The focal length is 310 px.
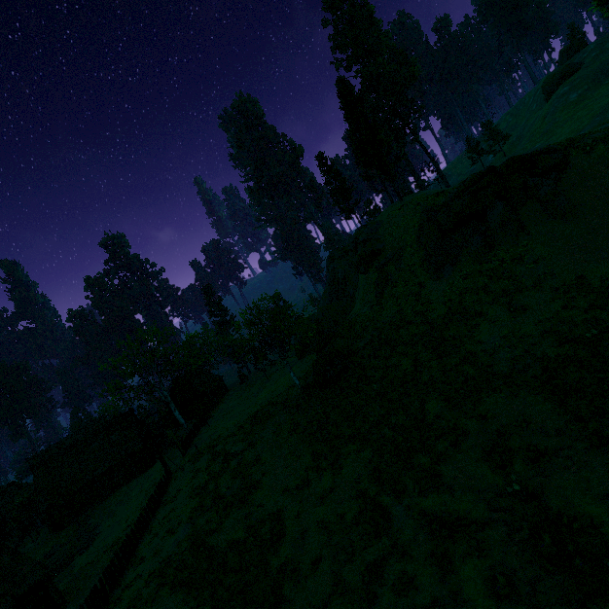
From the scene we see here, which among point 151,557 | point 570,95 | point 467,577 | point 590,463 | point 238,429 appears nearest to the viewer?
point 467,577

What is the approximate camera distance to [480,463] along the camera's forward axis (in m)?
12.5

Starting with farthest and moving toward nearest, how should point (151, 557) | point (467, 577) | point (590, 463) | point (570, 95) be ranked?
point (570, 95)
point (151, 557)
point (590, 463)
point (467, 577)

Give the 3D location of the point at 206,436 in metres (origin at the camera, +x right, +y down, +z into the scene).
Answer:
(-12.05, 16.24, 38.52)

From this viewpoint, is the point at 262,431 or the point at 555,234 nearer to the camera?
the point at 555,234

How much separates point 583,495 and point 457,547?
4149mm

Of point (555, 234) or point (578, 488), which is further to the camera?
point (555, 234)

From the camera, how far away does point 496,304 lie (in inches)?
813

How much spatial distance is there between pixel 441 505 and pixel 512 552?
281cm

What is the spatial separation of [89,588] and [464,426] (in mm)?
30371

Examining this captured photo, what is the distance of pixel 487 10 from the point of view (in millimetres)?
73758

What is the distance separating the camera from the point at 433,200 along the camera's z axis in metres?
32.2

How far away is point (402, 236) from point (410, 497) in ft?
86.0

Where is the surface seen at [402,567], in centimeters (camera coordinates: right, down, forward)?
(337, 906, 1079)

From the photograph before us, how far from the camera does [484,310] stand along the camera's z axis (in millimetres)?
20922

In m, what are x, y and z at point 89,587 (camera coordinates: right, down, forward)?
(-16.61, 21.77, 24.15)

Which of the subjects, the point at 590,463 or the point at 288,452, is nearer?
the point at 590,463

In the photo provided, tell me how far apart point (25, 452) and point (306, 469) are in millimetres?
95996

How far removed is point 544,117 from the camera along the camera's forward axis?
52150 mm

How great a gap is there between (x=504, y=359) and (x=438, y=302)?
367 inches

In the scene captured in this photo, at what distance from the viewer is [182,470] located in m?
31.6

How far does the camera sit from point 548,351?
1511cm

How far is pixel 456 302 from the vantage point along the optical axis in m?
23.7
